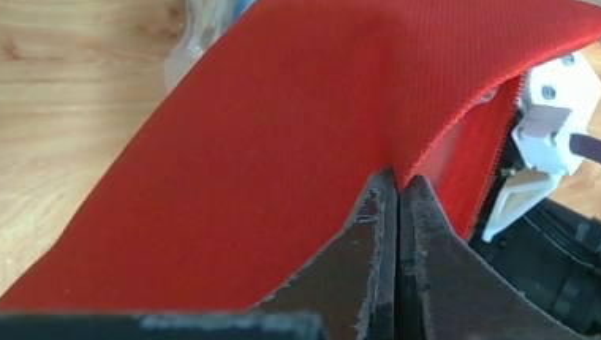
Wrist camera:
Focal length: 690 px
[request] Please determine whether the spot at column 408, row 105 is closer to the camera than the spot at column 141, row 7.
[reply] Yes.
[request] Which is the closer of the two, the spot at column 132, row 209 or the spot at column 548, row 225? Reply in plain English.
[reply] The spot at column 132, row 209 is nearer the lens.
[request] what is distance between the spot at column 132, row 209 and the spot at column 459, row 48
(in metres) Reply in plain English.
[reply] Looks like 0.086 meters.
[request] Relative to the camera, is the spot at column 459, row 48 farther off than the spot at column 456, row 275?
[reply] Yes.
